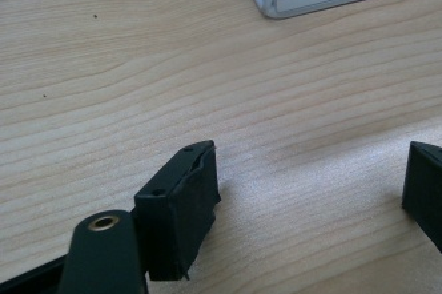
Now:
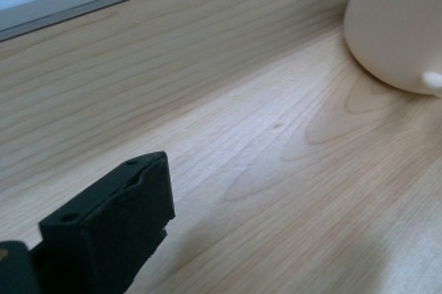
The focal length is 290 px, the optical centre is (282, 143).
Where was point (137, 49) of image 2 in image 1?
[434, 37]
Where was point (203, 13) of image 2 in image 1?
out of view
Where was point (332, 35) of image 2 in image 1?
out of view
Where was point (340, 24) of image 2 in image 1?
out of view
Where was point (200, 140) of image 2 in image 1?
out of view
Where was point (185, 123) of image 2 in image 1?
out of view
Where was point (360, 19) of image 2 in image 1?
out of view
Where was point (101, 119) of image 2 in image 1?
[411, 98]
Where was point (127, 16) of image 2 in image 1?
[419, 3]
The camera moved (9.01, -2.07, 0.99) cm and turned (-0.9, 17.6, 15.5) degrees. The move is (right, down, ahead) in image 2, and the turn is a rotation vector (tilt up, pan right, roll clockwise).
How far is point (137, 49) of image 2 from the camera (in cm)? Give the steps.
Same point in image 1: (434, 37)
Lens distortion: small
Corrected for the turn = (434, 37) rotated by (0.9, -17.6, -15.5) degrees = (305, 19)
Parallax in x = 305 - 137 = 168 px
Pixels from centre = 305 - 282 = 23 px
Depth = (focal length * move right - pixels from centre * move ahead) / parallax = (290 * 9.01 - 23 * 0.99) / 168 = (2612.9 - 22.77) / 168 = 2590.13 / 168 = 15.4 cm
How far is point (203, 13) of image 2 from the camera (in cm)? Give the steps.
Same point in image 1: out of view, so can't triangulate
Estimated depth ~ 17.4 cm
